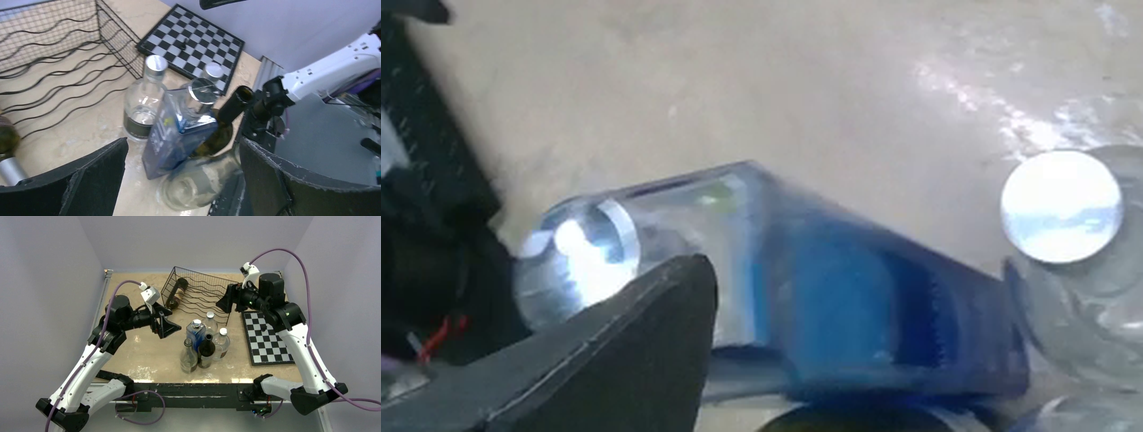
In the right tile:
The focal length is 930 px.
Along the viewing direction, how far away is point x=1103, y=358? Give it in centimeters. Around 32.0 cm.
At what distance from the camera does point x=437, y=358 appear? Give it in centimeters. Around 66.5 cm.
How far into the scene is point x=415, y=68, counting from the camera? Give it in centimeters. Around 71.0 cm.
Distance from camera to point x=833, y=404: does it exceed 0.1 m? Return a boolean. True
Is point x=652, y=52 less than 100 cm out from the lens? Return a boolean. True
